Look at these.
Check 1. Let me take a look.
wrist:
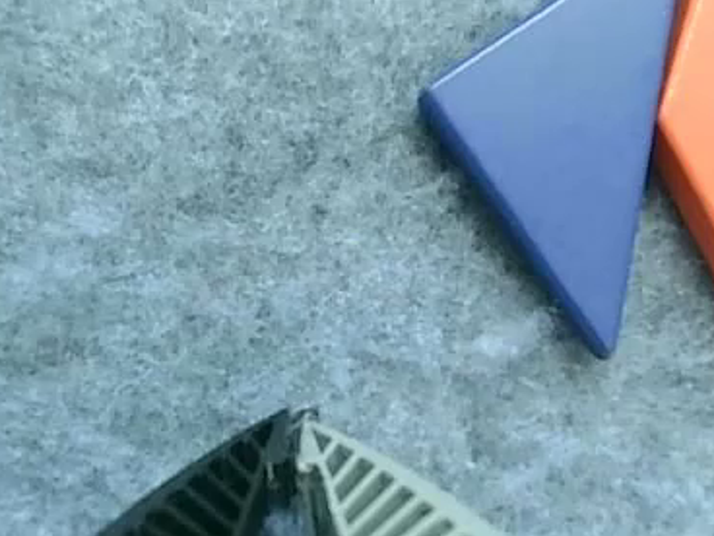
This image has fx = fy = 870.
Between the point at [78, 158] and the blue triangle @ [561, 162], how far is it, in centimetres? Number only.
7.0

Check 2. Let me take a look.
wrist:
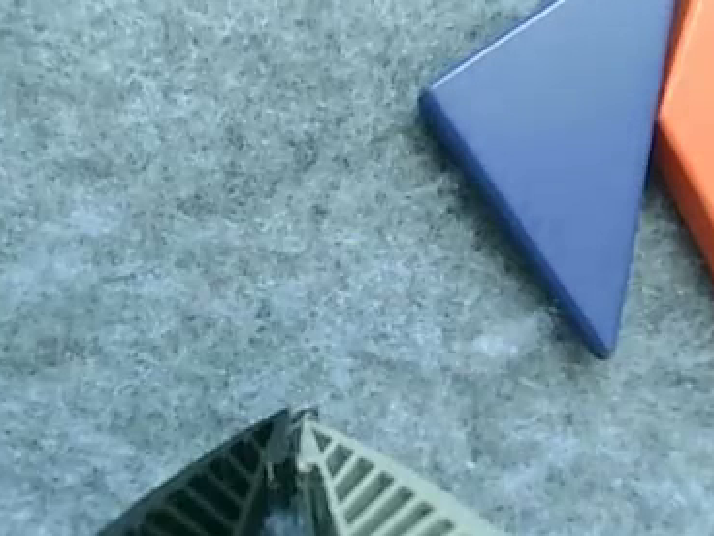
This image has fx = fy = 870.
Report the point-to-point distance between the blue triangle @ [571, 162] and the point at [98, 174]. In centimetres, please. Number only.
6.9

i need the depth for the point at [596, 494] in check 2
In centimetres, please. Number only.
13.1

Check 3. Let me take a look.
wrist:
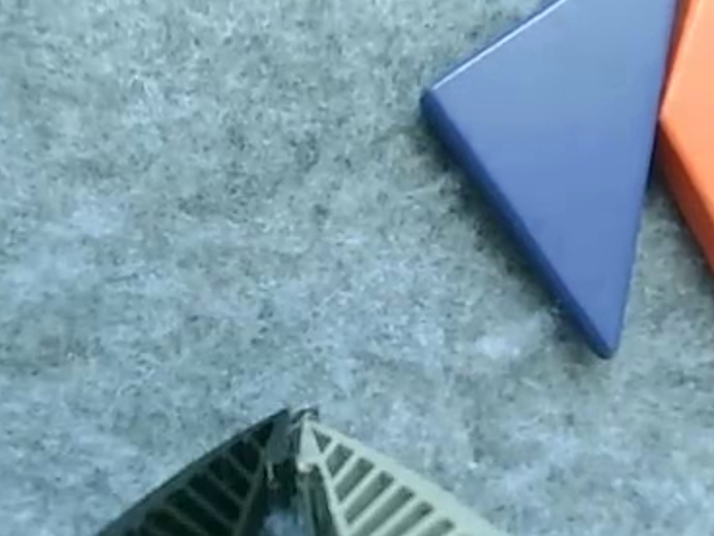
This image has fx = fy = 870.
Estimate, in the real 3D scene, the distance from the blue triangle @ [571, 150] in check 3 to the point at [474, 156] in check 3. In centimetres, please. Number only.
1.4

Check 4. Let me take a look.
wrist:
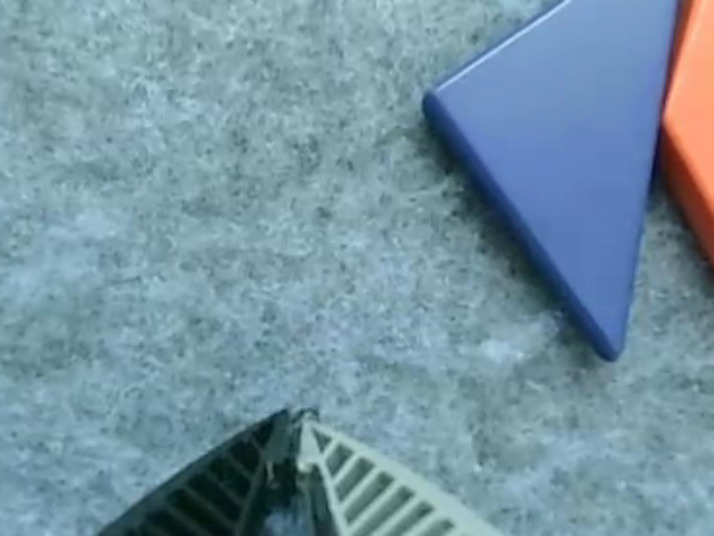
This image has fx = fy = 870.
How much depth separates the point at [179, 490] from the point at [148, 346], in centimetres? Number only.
2.4

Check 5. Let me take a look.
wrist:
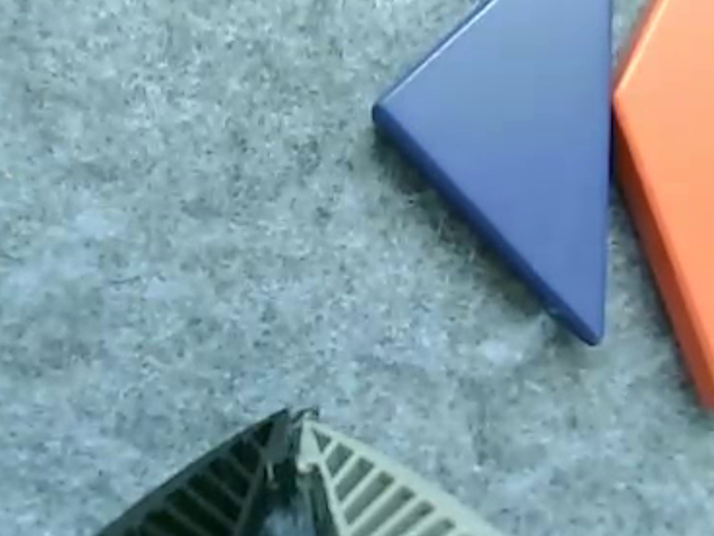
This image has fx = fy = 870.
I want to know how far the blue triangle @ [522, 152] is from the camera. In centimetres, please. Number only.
12.6

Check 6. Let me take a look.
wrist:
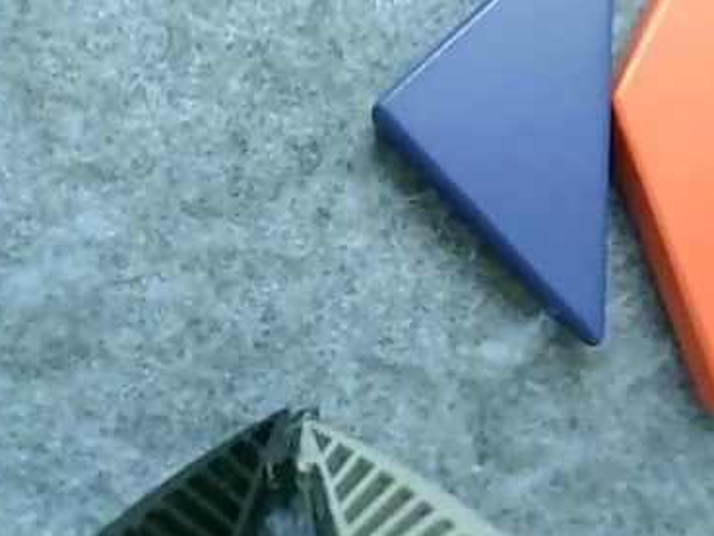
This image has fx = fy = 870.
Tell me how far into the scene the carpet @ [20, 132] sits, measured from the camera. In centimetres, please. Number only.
13.1

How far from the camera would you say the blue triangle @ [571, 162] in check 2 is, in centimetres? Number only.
12.5

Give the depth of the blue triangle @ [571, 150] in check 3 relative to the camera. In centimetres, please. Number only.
12.6

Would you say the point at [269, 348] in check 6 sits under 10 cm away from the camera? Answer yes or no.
No

